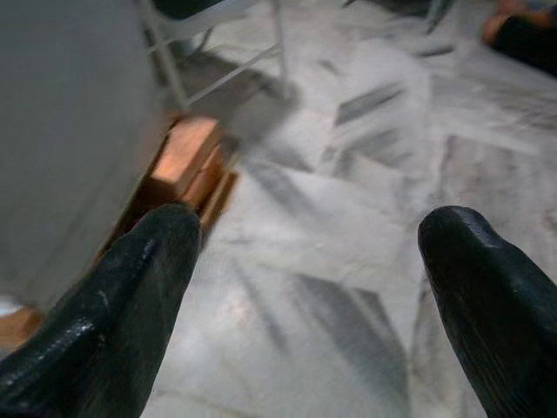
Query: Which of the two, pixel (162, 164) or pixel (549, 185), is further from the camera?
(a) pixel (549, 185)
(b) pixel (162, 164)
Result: a
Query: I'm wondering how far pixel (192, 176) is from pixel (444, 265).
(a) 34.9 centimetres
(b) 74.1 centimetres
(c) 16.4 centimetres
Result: b
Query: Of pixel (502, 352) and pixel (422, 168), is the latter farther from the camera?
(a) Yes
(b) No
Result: a
